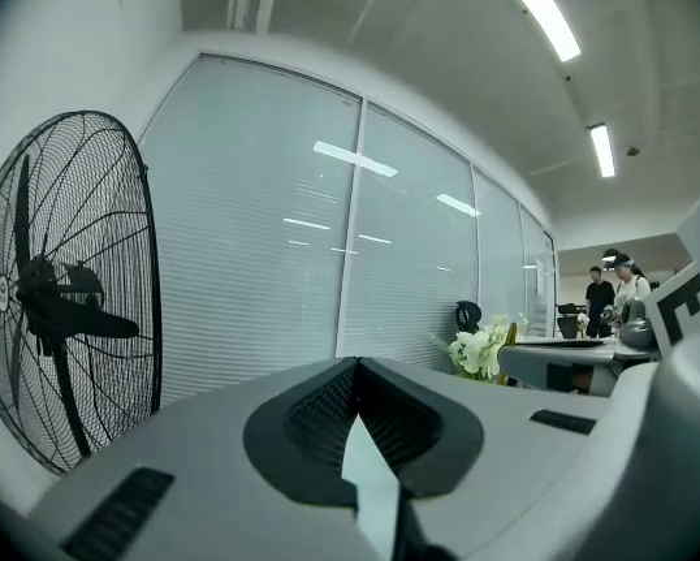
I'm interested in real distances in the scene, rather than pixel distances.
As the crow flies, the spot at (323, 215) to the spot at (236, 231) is 37.8 centimetres.
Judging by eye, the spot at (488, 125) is 167.3 centimetres from the camera.
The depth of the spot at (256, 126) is 72.5 centimetres.
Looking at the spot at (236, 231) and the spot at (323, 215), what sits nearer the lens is the spot at (236, 231).
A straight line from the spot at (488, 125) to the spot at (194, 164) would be 298.0 centimetres long.
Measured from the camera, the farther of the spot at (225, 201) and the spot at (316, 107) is the spot at (316, 107).
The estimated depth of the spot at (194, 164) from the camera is 62.8 centimetres.
